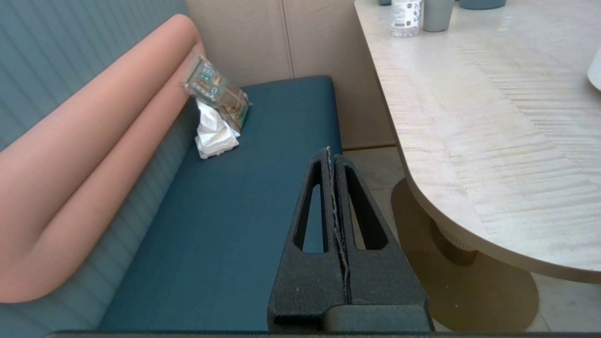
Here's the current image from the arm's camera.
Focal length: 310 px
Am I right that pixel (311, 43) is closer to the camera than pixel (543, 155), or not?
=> No.
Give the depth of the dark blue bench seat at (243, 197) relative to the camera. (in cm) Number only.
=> 88.1
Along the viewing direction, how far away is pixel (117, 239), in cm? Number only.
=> 73.0
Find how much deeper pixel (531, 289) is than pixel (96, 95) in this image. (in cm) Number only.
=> 25.5
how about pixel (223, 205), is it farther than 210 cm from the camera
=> No.
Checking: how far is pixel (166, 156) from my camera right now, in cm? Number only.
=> 98.6
